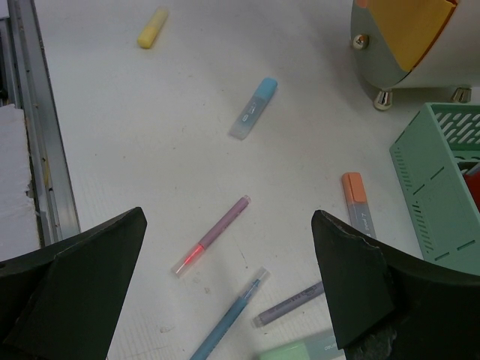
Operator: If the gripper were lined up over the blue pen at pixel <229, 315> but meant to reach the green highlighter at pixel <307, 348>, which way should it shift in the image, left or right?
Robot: right
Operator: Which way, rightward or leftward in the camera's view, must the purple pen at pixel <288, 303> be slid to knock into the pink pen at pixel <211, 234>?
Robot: leftward
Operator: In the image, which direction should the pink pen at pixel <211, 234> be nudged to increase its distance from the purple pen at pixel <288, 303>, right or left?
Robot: left
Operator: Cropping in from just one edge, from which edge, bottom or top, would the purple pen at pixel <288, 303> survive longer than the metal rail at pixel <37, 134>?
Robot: top
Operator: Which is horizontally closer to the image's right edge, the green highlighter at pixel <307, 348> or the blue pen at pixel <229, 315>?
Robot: the green highlighter
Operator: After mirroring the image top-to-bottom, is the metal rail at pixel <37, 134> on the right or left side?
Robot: left
